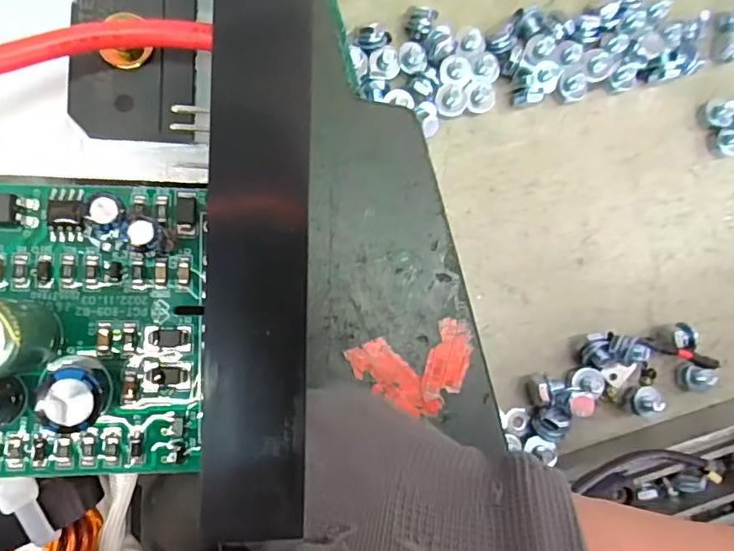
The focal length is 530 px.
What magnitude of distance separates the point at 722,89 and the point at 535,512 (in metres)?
0.371

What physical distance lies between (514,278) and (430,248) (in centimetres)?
12.4

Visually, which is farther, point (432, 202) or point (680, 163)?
point (680, 163)

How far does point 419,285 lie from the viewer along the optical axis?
24.0 cm

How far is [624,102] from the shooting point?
14.85 inches

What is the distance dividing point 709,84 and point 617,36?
75 mm

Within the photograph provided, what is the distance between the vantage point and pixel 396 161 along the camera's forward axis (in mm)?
243

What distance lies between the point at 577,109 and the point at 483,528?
31.0 cm

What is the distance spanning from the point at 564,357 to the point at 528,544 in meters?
0.236

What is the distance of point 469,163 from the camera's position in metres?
0.348

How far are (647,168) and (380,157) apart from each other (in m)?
0.220

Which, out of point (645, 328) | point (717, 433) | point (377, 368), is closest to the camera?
point (377, 368)

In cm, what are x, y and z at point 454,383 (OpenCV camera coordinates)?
(3.8, 4.8, 24.0)

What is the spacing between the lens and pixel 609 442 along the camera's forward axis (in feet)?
1.146

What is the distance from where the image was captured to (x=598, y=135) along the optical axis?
14.55 inches

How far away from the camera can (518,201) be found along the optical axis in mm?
354

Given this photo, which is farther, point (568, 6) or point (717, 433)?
point (568, 6)

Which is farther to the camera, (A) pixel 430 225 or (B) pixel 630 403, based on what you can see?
(B) pixel 630 403

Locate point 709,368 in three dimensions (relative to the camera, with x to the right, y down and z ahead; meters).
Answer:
(0.207, 0.058, 0.353)

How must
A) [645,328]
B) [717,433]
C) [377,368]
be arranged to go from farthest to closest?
[645,328], [717,433], [377,368]

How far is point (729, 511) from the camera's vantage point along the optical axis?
0.331 m

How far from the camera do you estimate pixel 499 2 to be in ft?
1.185

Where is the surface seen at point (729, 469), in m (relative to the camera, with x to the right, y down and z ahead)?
(0.223, 0.121, 0.357)
